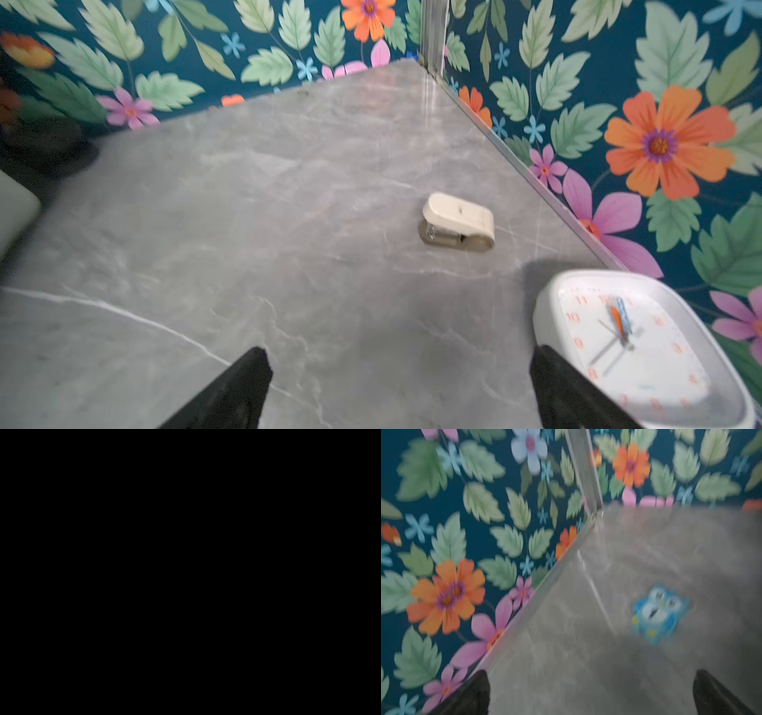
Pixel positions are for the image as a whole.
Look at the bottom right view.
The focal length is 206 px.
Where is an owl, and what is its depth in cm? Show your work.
Pixel: (659, 612)
Endpoints: (637, 600), (676, 625)
Size in pixels = sqrt((676 - 637)^2 + (625 - 600)^2) = 46 px
Physical size: about 6.1 cm
Depth = focal length * physical size / size in pixels = 206 * 6.1 / 46 = 27.3 cm
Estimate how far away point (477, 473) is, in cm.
30.3
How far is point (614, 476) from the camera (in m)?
0.514
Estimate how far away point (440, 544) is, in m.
0.279
